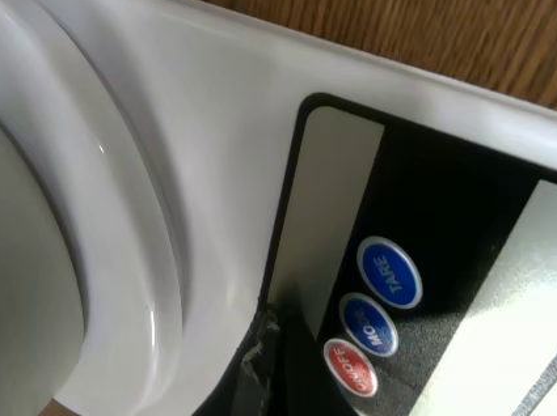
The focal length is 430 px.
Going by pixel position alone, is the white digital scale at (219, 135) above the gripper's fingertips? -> yes
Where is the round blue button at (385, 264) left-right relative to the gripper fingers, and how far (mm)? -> 19 mm to the right
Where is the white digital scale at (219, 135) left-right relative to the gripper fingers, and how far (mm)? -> 13 mm to the left
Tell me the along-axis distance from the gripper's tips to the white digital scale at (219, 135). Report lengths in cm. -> 1.2 cm
